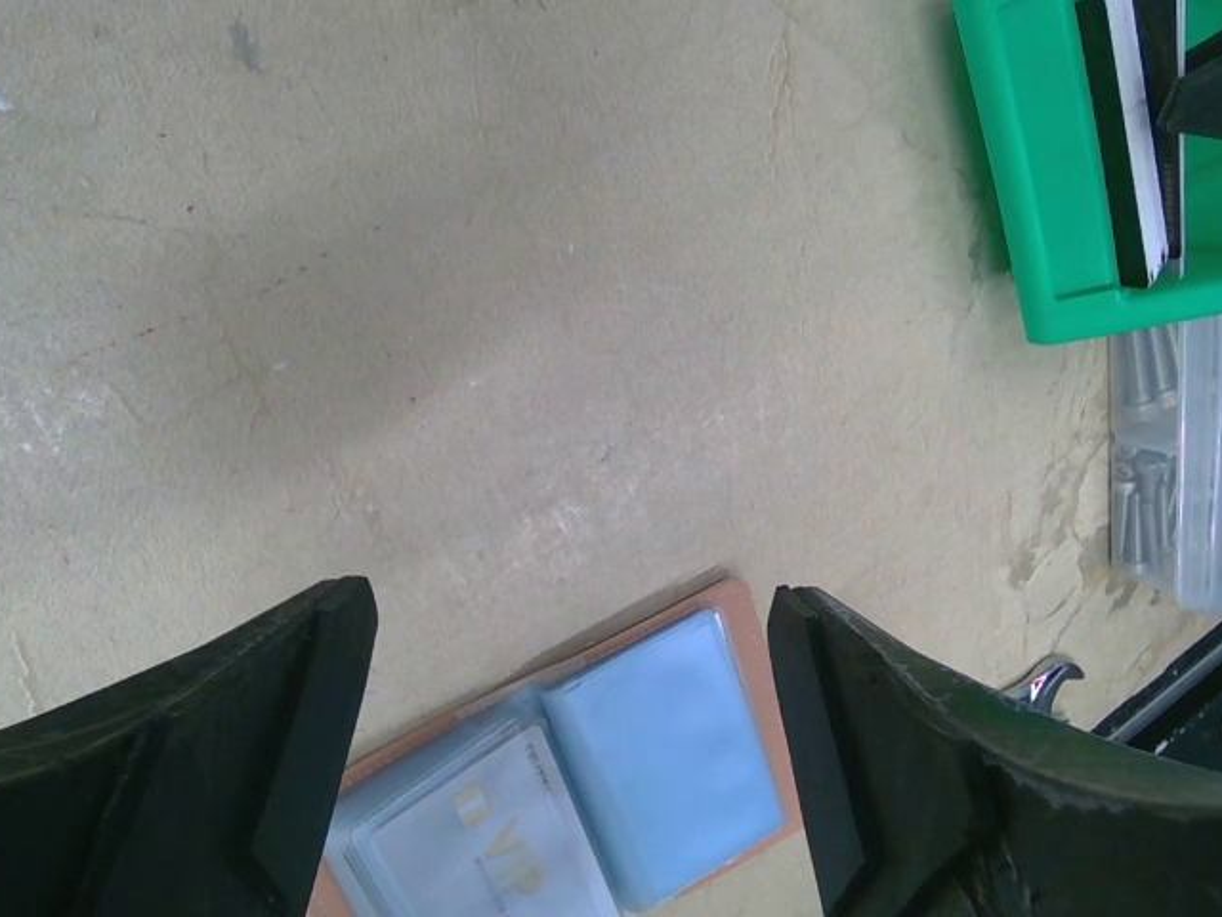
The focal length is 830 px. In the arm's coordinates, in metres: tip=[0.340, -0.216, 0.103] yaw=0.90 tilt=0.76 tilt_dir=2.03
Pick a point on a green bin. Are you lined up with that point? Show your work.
Green bin: pixel (1129, 268)
Going straight down, the gripper lands at: (461, 497)
Error right in the picture ≈ 0.198 m
Error up in the picture ≈ 0.067 m
Picture right, in the arm's axes = (cos(yaw), sin(yaw)) = (cos(0.90), sin(0.90)) = (0.622, 0.783)
Picture up, in the arm's axes = (-sin(yaw), cos(yaw)) = (-0.783, 0.622)
Move = error right × picture right + error up × picture up = 0.198 × (0.622, 0.783) + 0.067 × (-0.783, 0.622) = (0.071, 0.197) m
New position = tip + move = (0.340, -0.216) + (0.071, 0.197) = (0.411, -0.019) m
Length of the move = √(0.071² + 0.197²) = 0.209 m
Lined up (within 0.02 m)? 0.209 ≥ 0.02, so no
